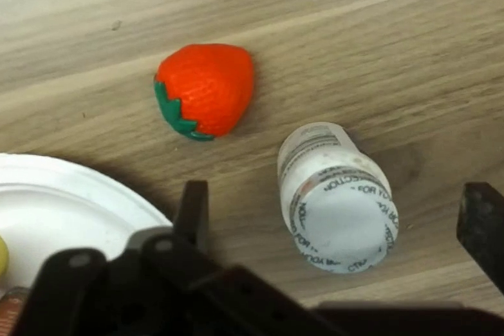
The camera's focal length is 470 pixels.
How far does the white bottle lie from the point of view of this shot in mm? Looks like 174 millimetres.
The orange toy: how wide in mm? About 46 millimetres, judging by the image.
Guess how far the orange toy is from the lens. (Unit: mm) Approximately 210 millimetres.
